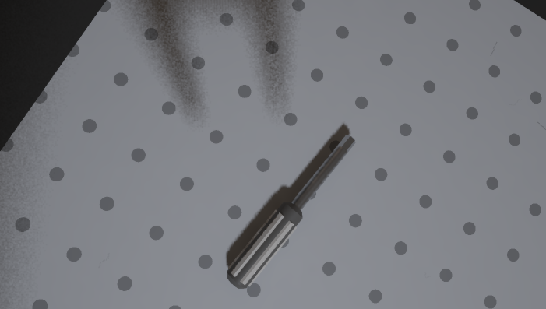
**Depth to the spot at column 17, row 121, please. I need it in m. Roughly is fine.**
0.22 metres from the camera.

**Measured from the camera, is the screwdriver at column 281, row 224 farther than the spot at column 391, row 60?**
No.

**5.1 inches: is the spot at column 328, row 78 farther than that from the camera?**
Yes.

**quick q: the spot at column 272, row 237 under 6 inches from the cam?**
No.

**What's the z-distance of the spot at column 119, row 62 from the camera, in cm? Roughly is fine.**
23 centimetres or so.

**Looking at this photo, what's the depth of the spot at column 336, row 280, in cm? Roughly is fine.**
It's roughly 24 centimetres from the lens.

